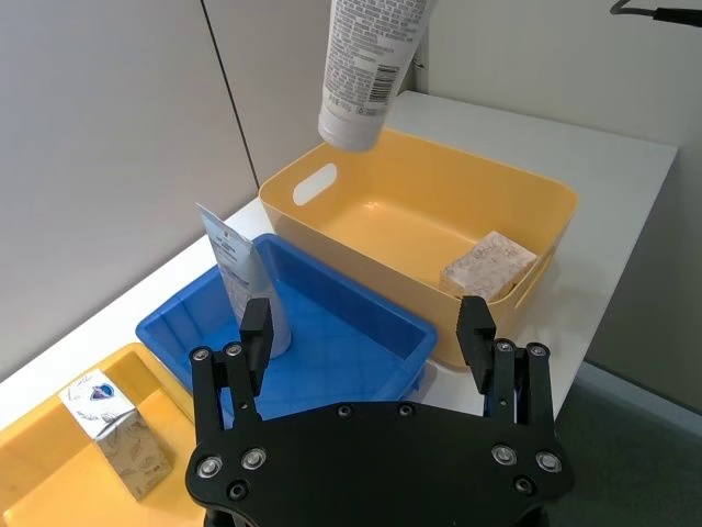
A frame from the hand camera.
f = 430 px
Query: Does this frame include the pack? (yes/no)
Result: yes
